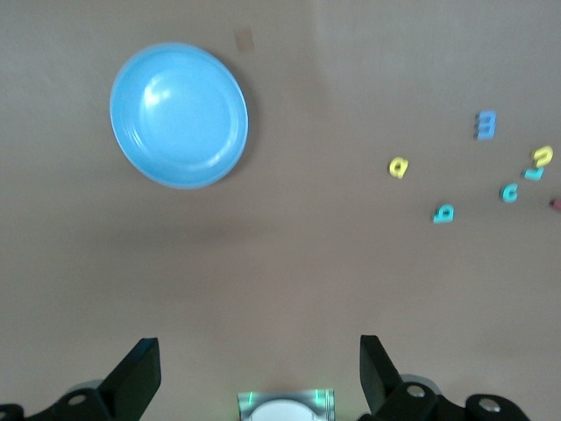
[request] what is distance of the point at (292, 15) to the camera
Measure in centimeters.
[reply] 45.9 cm
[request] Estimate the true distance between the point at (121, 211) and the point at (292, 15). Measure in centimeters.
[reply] 39.9 cm
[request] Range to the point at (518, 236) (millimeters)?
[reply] 557 mm
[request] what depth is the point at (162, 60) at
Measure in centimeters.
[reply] 47.1 cm
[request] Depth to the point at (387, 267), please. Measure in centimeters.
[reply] 58.2 cm
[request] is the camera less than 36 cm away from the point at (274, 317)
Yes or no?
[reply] no
